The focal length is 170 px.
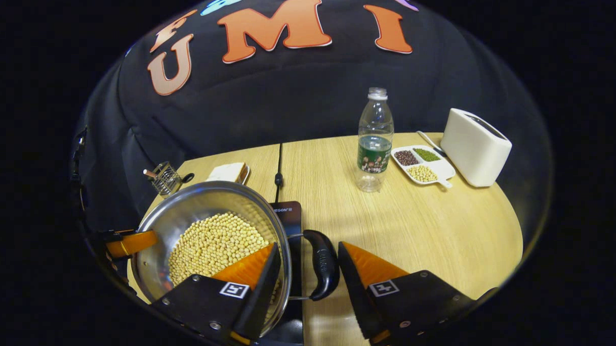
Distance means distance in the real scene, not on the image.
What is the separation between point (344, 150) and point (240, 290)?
0.44m

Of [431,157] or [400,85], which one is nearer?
[431,157]

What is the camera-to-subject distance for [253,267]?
0.10 metres

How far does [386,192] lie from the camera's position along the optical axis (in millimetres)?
305

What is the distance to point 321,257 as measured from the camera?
122 mm

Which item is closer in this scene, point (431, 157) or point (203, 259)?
point (203, 259)

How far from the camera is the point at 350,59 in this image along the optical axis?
392 millimetres

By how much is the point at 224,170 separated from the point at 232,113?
0.25m

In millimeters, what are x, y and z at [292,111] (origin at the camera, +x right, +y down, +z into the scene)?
(-53, -236, 514)

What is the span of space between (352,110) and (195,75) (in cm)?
57.2

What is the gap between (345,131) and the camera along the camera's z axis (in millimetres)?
578

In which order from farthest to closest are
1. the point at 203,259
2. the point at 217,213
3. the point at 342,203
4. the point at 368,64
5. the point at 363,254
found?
1. the point at 368,64
2. the point at 342,203
3. the point at 217,213
4. the point at 203,259
5. the point at 363,254

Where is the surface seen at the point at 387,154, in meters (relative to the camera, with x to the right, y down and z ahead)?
(0.135, -0.036, 0.251)

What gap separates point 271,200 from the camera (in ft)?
1.09

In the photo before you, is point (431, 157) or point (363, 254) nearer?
point (363, 254)

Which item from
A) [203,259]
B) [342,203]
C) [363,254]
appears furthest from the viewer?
[342,203]

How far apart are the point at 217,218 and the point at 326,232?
0.18 meters

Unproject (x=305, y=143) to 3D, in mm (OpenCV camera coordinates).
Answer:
(-8, -110, 519)

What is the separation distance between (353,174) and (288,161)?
7.12 inches

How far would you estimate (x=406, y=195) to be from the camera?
0.29 metres

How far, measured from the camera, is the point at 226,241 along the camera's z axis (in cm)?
19.4

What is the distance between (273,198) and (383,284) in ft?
0.98

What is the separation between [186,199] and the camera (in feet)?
0.69
